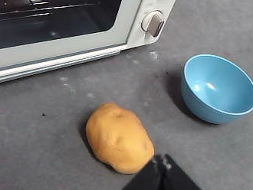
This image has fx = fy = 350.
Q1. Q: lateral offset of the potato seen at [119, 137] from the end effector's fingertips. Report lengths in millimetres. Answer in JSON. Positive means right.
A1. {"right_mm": -50}

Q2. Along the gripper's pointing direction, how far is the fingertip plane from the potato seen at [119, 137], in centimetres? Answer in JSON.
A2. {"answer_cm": 25.6}

